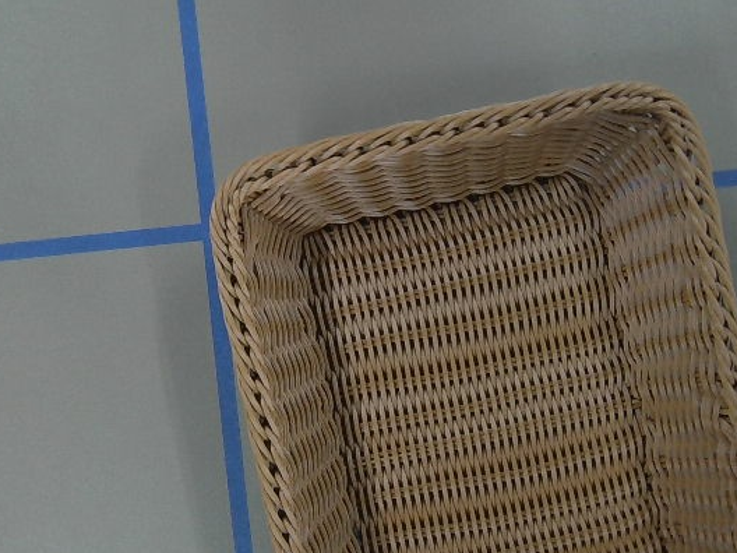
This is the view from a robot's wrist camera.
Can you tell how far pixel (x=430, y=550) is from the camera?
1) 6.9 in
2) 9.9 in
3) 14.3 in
3) 14.3 in
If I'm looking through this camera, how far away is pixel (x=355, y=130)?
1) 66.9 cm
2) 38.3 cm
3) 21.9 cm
2) 38.3 cm
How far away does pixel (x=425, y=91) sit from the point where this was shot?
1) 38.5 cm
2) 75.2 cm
1) 38.5 cm
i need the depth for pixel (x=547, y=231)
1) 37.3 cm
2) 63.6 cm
1) 37.3 cm
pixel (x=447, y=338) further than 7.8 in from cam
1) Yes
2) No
1) Yes
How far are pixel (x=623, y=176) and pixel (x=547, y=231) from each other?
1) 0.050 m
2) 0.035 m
1) 0.050 m
